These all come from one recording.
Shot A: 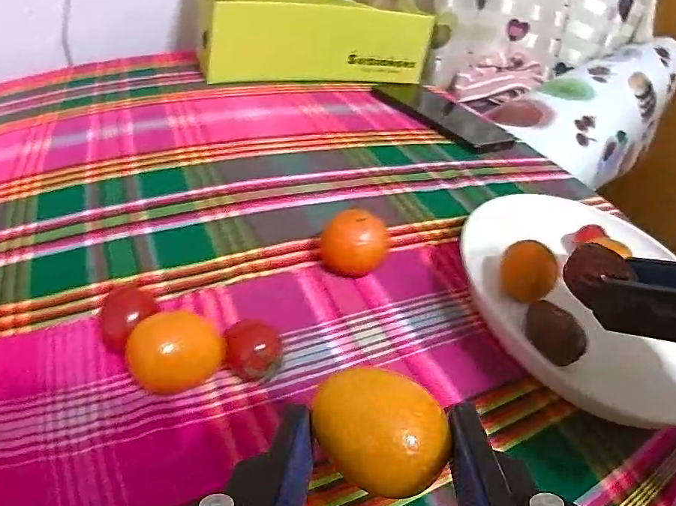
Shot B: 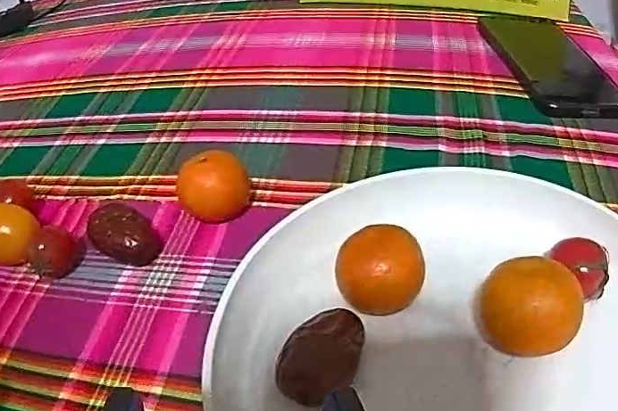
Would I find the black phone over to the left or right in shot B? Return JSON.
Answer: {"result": "right"}
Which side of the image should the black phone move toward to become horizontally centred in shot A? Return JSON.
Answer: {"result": "left"}
